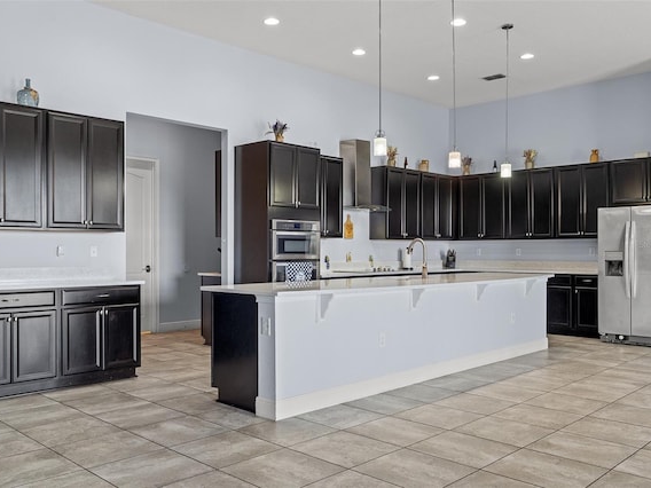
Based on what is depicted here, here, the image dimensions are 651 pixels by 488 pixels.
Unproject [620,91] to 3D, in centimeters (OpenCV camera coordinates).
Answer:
(410, -213, 853)

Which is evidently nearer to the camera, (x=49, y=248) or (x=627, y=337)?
(x=49, y=248)

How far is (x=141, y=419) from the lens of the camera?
4.20m

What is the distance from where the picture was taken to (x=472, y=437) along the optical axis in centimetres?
384

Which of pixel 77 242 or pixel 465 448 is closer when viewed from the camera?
pixel 465 448

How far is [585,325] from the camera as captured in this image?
8.36m

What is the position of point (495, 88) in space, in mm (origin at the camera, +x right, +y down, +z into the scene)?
(2529, -2309, 9086)

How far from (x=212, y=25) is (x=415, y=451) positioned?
486 centimetres

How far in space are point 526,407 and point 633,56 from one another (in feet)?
16.8

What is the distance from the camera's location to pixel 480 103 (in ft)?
33.0

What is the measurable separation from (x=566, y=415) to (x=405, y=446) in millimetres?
1427

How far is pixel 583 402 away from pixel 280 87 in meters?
5.03

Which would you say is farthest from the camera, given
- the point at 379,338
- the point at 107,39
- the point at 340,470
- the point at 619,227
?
the point at 619,227

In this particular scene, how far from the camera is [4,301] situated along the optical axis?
4737mm

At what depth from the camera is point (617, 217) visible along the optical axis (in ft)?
25.5

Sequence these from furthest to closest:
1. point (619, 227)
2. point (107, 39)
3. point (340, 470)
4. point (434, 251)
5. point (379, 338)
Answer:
point (434, 251) → point (619, 227) → point (107, 39) → point (379, 338) → point (340, 470)

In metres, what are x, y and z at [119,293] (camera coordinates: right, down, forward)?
(-1.87, 0.45, 5.49)

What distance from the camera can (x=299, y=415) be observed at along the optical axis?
14.2 feet

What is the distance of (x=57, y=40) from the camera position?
560cm

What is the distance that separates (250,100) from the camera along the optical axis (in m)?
7.28

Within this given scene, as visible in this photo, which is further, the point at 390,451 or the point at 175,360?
the point at 175,360

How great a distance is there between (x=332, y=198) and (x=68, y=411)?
442 centimetres

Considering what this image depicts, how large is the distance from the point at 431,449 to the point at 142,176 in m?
6.34
